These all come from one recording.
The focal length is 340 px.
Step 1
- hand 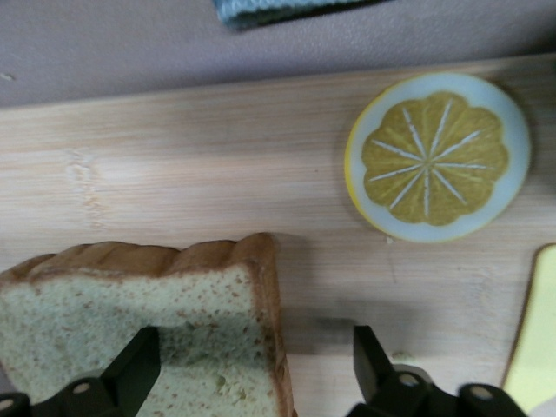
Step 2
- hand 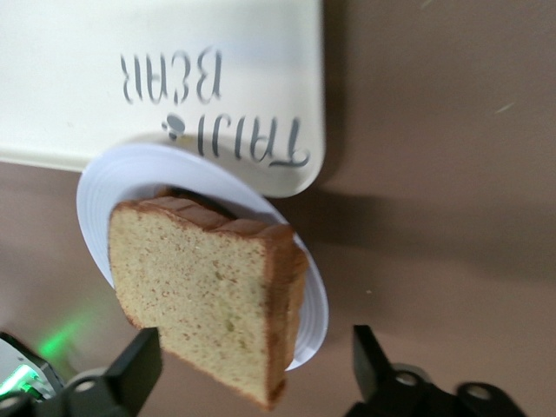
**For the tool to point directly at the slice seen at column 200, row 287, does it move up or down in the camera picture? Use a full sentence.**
To aim directly at the slice seen at column 200, row 287, the end effector must shift, in its own camera frame, up.

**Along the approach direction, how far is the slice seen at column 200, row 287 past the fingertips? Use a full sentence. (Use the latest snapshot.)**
Along the gripper's pointing direction, the slice seen at column 200, row 287 lies ahead of the fingertips by 3.6 centimetres.

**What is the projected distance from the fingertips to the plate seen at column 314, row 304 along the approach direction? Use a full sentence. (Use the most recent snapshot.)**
Moving straight along its axis, the tool tip reaches the level of the plate seen at column 314, row 304 after 5.5 centimetres.

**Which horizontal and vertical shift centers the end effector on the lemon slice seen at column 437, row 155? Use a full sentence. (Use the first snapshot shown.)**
The gripper is lined up with the lemon slice seen at column 437, row 155 once it moves 6.2 centimetres to the right and 8.4 centimetres up.

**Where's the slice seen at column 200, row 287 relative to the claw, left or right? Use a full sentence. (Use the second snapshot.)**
Relative to the end effector, the slice seen at column 200, row 287 falls on the left.

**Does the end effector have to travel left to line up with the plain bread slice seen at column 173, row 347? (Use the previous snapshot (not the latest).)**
yes

